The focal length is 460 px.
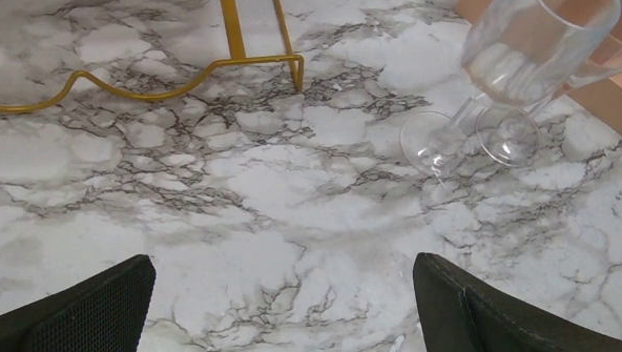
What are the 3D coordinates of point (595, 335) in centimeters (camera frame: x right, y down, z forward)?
(5.2, 2.9, 8.1)

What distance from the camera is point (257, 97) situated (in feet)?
1.332

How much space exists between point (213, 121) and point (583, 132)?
1.200 feet

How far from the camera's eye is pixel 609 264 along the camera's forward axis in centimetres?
40.2

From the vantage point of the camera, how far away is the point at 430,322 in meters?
0.131

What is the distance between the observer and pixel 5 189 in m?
0.329

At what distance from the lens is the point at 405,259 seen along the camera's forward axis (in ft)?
1.202

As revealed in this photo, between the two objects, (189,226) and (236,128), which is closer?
(189,226)

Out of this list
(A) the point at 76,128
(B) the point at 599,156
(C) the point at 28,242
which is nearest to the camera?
(C) the point at 28,242

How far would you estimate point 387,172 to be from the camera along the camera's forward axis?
398mm

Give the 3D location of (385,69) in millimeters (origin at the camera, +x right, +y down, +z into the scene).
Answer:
(71, -102, 447)

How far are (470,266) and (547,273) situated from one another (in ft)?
0.239

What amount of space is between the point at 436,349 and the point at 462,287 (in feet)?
0.090

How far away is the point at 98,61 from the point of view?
1.279 feet

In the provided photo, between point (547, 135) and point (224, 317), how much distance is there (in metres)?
0.354

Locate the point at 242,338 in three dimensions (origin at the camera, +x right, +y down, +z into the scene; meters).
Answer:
(-0.049, 0.116, 0.316)

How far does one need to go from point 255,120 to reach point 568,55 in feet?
0.771

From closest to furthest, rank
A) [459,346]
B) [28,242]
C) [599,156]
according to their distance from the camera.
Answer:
[459,346]
[28,242]
[599,156]

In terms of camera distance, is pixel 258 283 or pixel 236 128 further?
pixel 236 128

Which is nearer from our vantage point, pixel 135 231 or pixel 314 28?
pixel 135 231

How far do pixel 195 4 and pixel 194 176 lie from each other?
0.584 feet

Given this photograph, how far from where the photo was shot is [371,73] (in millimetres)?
443

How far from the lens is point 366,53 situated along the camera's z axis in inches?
17.78
